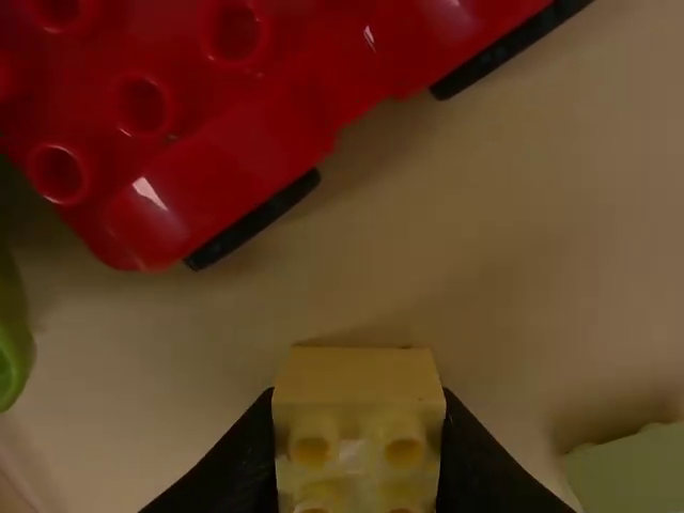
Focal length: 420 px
Nearer to camera: the surface at 34,436, or the surface at 540,218? Format: JSON
=> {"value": "surface at 540,218"}
Nearer to camera: the surface at 386,488, or the surface at 232,369? Format: JSON
=> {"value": "surface at 386,488"}
I want to know how far the surface at 657,435 is from the camera. (Unit: centimeters) Format: JSON
=> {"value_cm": 9.1}
